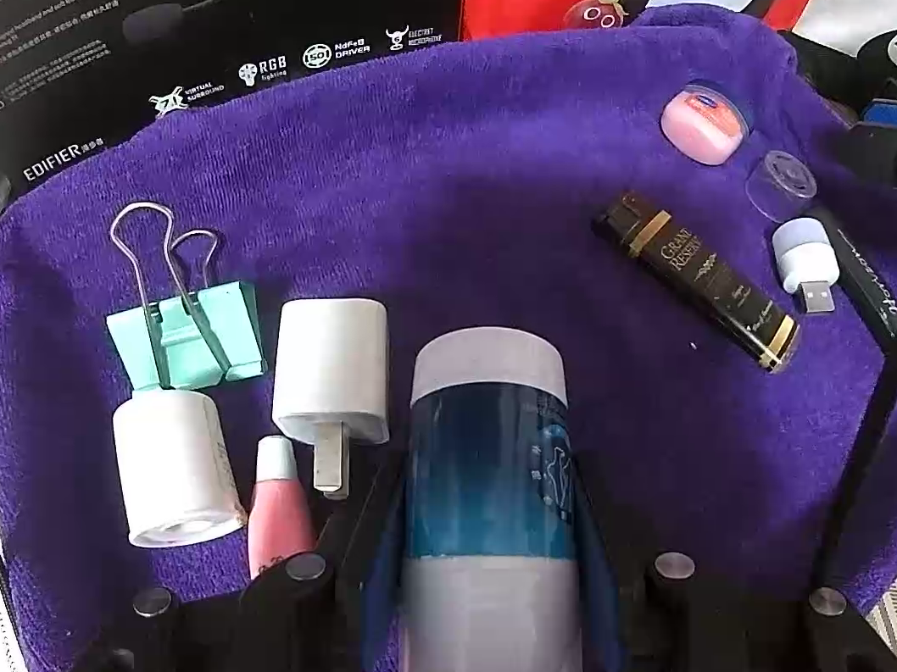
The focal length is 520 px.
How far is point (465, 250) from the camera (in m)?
0.159
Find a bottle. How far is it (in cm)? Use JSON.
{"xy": [488, 510], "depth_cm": 9.0}
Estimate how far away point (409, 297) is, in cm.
15.0
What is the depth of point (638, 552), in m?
0.081
